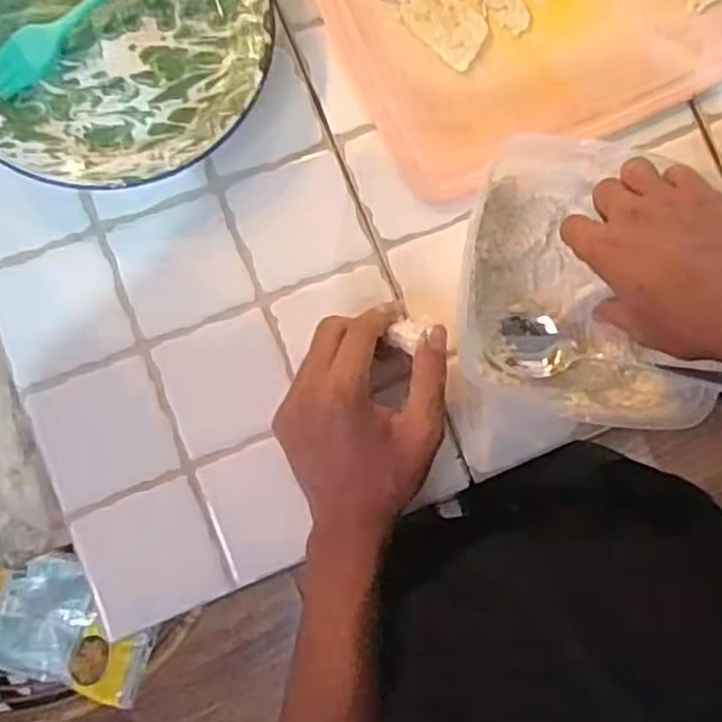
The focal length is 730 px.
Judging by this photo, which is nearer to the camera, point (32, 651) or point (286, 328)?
point (286, 328)

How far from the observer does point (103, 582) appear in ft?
1.543

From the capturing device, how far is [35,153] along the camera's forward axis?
459 mm

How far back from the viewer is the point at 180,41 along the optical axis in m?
0.487

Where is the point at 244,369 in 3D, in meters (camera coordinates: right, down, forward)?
(-0.076, 0.005, 0.482)

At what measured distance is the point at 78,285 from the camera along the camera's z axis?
0.477m

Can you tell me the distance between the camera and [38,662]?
3.040 ft

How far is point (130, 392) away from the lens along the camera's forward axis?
475 millimetres

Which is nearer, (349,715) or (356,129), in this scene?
(349,715)

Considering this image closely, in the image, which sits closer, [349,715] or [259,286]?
[349,715]

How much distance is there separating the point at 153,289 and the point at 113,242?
0.132 feet

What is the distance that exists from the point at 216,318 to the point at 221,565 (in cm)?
15.7

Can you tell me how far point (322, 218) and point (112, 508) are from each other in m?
0.228

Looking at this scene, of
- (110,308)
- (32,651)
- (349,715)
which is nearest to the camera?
(349,715)

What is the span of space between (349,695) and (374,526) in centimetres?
8.6

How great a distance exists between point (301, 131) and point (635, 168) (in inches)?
8.66

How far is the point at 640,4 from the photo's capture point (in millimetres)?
491

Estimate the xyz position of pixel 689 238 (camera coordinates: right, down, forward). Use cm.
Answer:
(17.0, -6.3, 36.5)

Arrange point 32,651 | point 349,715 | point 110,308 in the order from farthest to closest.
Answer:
point 32,651, point 110,308, point 349,715

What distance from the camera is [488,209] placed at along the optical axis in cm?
45.8

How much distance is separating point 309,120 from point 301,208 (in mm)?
62

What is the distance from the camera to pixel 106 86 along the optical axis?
1.578 feet

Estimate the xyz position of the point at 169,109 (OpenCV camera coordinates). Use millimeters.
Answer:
(-129, -170, 484)
